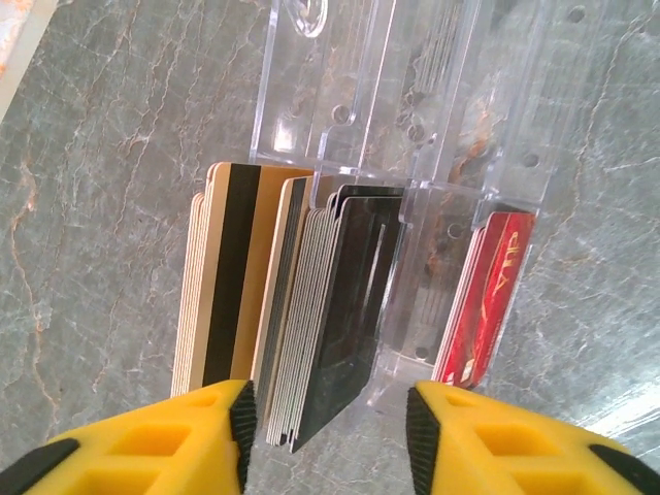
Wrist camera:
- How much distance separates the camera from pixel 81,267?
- 11.4 inches
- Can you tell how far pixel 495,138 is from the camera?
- 7.5 inches
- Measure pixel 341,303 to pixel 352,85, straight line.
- 4.9 inches
